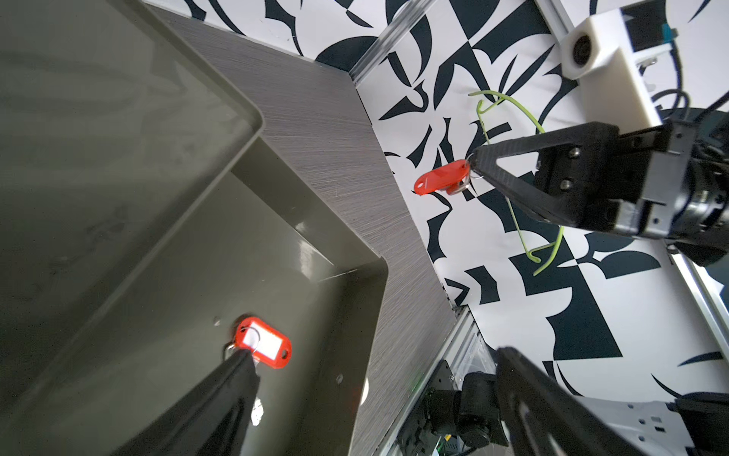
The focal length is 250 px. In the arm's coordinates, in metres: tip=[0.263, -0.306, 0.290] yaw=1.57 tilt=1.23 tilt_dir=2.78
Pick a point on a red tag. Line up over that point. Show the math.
Red tag: at (256, 338)
Where the gripper would land: (238, 384)
Error right in the image ≈ 0.004 m
Error up in the image ≈ 0.027 m
Image right, in the arm's axes = (cos(yaw), sin(yaw)) = (cos(1.57), sin(1.57)) = (0.001, 1.000)
Image up, in the arm's axes = (-sin(yaw), cos(yaw)) = (-1.000, 0.001)
Move = error right * image right + error up * image up = 0.004 * (0.001, 1.000) + 0.027 * (-1.000, 0.001) = (-0.027, 0.004) m
Target = tip + move = (0.263, -0.306) + (-0.027, 0.004) = (0.236, -0.302) m
Length of the move = sqrt((-0.027)^2 + 0.004^2) = 0.027 m
Lined up already (within 0.02 m)? 0.027 >= 0.02, so no
